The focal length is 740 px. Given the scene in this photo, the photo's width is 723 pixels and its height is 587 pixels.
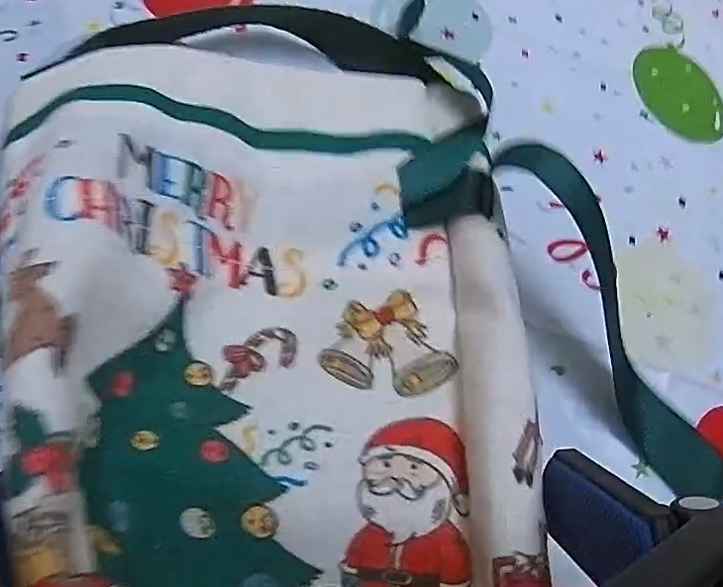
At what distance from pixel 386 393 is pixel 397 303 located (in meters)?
0.02

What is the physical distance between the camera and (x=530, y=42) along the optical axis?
0.821 feet

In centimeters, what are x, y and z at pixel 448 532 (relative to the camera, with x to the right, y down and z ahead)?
(1.7, 4.6, 13.9)

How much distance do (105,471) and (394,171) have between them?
97mm

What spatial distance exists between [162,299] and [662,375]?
13.4 centimetres

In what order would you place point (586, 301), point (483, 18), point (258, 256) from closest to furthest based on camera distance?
1. point (258, 256)
2. point (586, 301)
3. point (483, 18)

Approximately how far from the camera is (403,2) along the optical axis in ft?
0.81

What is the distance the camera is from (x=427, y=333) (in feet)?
0.53

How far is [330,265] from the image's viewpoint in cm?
16.8

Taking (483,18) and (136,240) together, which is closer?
(136,240)

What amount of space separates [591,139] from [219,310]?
0.14m

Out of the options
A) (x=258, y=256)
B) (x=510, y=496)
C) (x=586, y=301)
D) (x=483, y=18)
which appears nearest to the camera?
(x=510, y=496)

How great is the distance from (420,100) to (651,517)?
0.411ft

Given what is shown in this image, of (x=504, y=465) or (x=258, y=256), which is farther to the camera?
(x=258, y=256)

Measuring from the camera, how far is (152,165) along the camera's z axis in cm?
15.7

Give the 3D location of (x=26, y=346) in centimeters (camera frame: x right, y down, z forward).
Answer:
(-6.0, 1.0, 12.3)

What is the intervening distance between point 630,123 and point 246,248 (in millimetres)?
149

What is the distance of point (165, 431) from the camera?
0.464ft

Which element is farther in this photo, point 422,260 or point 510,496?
point 422,260

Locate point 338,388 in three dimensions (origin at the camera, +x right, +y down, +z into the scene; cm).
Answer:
(-0.5, 2.0, 15.5)

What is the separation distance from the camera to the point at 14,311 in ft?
0.42

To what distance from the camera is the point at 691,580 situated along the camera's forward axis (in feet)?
0.24

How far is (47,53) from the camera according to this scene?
0.21 metres
